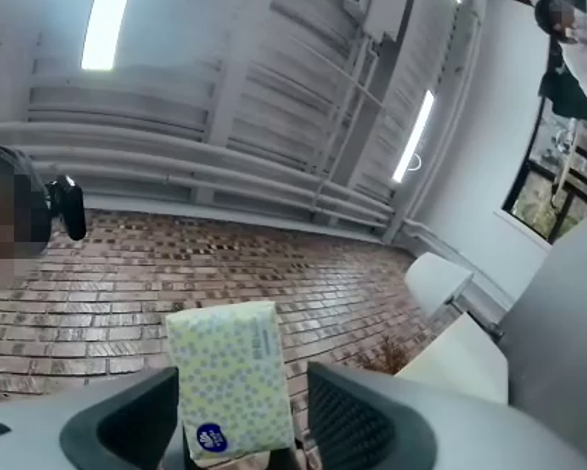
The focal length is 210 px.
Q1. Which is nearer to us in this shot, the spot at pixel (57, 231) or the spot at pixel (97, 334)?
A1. The spot at pixel (97, 334).

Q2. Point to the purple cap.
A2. Can't see any purple cap.

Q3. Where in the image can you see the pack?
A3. (227, 377)

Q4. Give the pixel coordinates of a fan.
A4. Can't see any fan.

